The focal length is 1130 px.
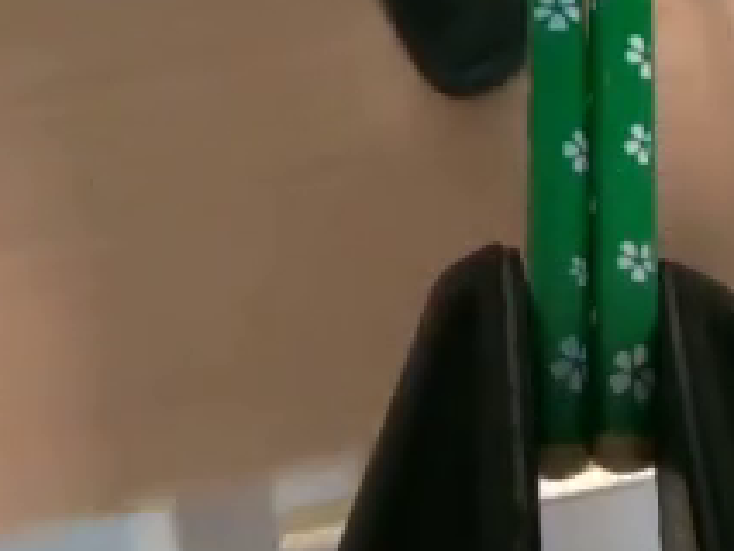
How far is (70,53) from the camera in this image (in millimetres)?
215

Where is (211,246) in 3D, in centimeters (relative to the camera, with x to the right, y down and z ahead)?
(-2.6, -0.5, 20.1)

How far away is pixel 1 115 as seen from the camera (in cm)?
21.6

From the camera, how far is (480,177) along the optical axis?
0.193 meters

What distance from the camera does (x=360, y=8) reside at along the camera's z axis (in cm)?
20.4

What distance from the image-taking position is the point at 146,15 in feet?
0.699

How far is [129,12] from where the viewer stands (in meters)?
0.214

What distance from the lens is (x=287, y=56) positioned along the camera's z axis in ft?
0.672

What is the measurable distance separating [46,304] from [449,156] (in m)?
0.075

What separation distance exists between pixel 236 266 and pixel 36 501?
0.053 meters

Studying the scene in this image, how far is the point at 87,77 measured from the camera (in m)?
0.213

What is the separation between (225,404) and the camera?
196 millimetres

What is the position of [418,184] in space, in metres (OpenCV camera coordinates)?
(0.009, -0.015, 0.195)

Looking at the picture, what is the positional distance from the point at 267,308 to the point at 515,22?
0.212 feet

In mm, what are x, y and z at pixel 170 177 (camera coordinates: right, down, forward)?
(-34, -17, 205)
